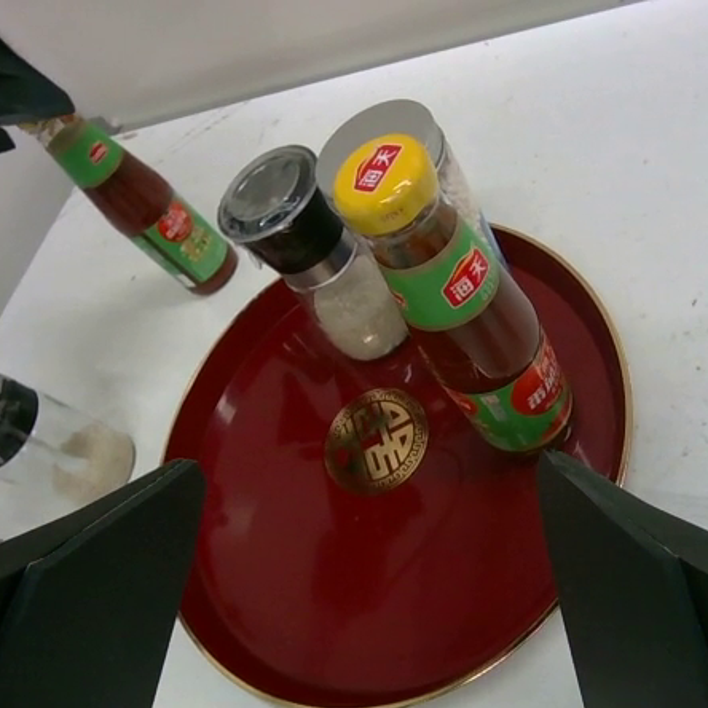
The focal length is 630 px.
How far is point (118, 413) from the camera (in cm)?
51.2
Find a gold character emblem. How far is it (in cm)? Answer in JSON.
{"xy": [377, 439], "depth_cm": 38.3}
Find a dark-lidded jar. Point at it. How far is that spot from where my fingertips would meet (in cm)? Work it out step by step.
Where the fingertips would meet: pixel (367, 469), depth ≈ 14.9 cm
Dark-lidded jar: pixel (278, 216), depth ≈ 30.7 cm
Ahead = object depth − fingertip depth = 30.7 − 14.9 = 15.8 cm
Right of the fingertips ≈ -4.9 cm
Down from the fingertips ≈ -10.4 cm
Straight-line distance = √(ahead² + right² + down²) = √(15.8² + (-4.9)² + (-10.4)²) = 19.5 cm
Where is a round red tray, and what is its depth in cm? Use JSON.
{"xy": [342, 601], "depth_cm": 34.3}
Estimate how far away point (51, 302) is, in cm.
64.6
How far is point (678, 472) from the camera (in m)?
0.300
